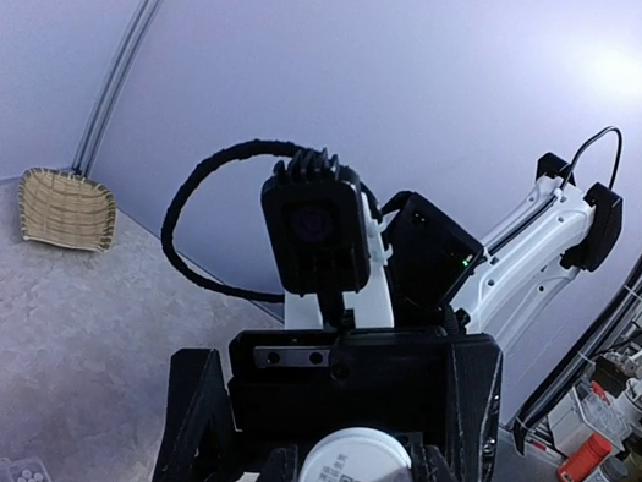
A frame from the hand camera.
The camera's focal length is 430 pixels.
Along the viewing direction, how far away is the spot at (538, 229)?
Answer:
0.337 m
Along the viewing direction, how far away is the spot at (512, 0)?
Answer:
0.575 m
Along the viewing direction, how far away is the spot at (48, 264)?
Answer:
0.504 m
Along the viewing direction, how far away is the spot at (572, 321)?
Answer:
0.670 m
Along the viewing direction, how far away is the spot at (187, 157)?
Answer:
0.767 m
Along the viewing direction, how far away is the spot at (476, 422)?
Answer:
0.124 m
